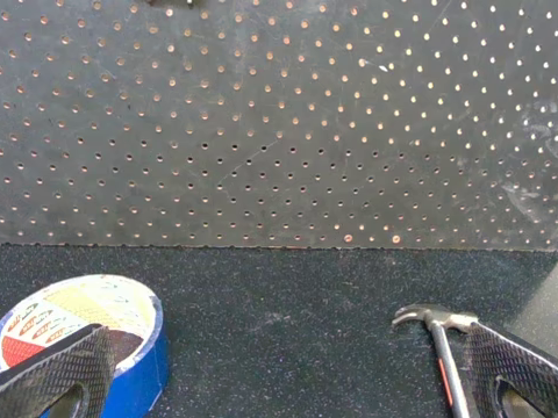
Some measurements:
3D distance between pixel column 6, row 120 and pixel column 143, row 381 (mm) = 241
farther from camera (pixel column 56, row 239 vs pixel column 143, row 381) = pixel column 56, row 239
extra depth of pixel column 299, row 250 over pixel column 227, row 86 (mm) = 70
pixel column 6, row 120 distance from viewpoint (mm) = 310
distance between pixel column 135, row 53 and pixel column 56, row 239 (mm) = 188
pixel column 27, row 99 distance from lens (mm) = 305
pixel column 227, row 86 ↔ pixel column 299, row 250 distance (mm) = 169
